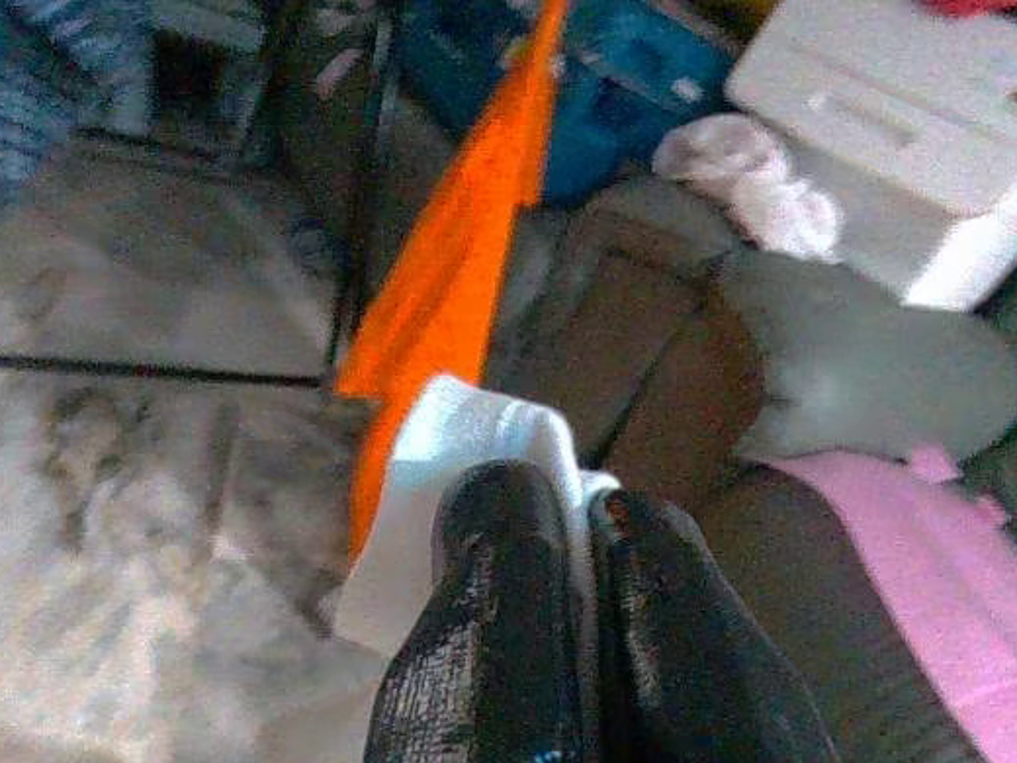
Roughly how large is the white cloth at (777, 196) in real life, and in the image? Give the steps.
True size ≈ 21.9 cm
Edge pixels: (679, 127), (837, 239)
Size in the image = √((837 - 679)² + (239 - 127)²) = 194 px
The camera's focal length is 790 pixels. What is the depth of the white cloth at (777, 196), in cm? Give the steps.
Depth = focal length · true size / size in the image = 790 · 21.9 / 194 = 89.2 cm
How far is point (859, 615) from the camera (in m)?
0.666
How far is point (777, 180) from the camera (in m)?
0.830
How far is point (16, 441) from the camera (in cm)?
88.1
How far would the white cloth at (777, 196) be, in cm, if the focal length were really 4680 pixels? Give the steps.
Depth = focal length · true size / size in the image = 4680 · 21.9 / 194 = 528.3 cm
